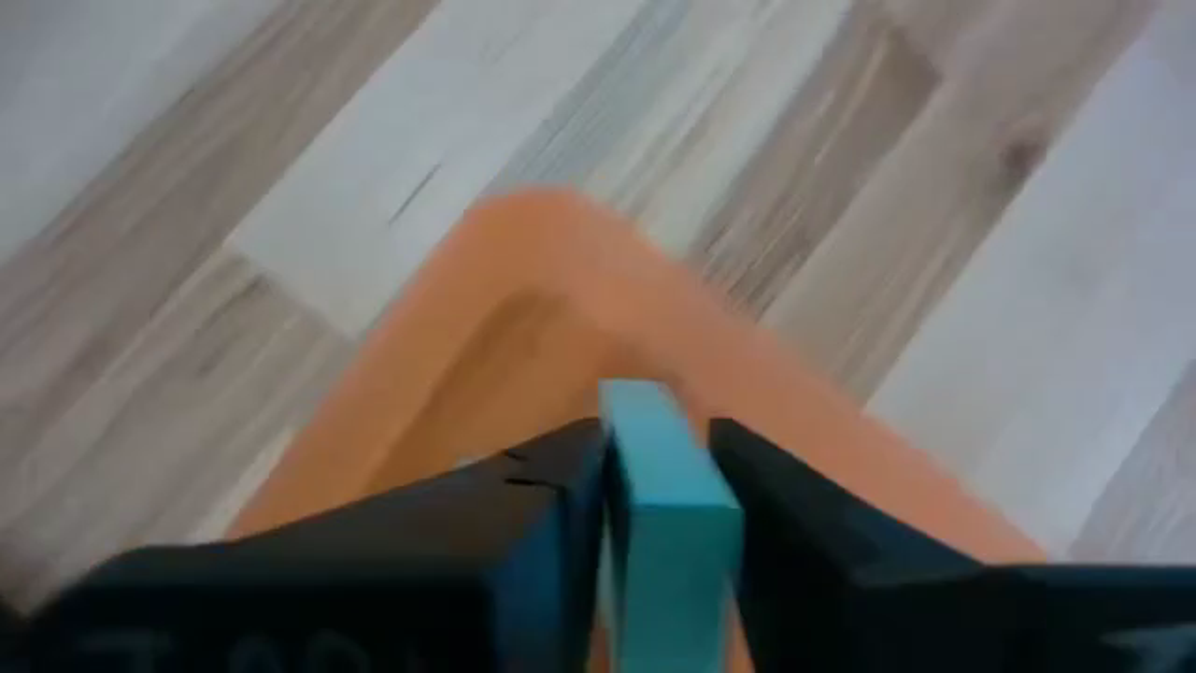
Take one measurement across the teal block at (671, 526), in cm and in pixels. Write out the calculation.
True span ≈ 1.4 cm
Edges: (628, 528), (740, 523)
Span in pixels = √((740 - 628)² + (528 - 523)²) = 112 px
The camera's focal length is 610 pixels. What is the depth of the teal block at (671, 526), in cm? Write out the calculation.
Depth = focal length × true span / span in pixels = 610 × 1.4 / 112 = 7.6 cm
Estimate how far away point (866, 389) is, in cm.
19.8
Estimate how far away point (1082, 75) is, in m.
0.21
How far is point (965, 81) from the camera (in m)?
0.20
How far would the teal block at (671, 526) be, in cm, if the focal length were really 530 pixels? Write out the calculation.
Depth = focal length × true span / span in pixels = 530 × 1.4 / 112 = 6.6 cm
